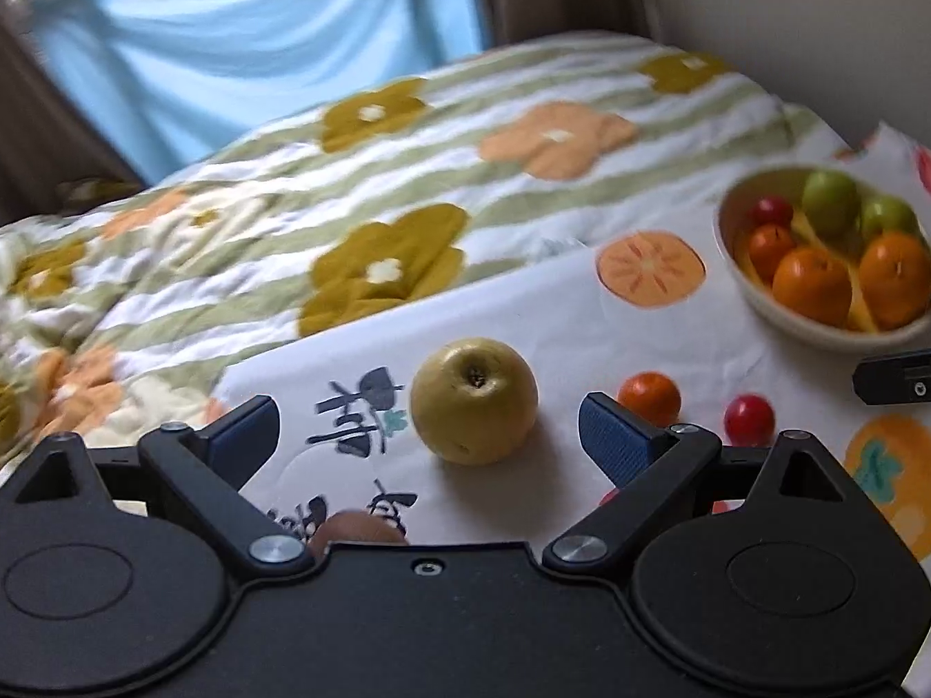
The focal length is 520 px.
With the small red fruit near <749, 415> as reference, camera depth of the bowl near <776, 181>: farther.
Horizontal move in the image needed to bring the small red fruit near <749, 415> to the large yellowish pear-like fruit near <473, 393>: left.
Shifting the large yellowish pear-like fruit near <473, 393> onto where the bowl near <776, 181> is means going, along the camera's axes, 27.2 cm to the right, 14.4 cm up and 9.7 cm forward.
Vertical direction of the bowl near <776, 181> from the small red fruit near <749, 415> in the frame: up
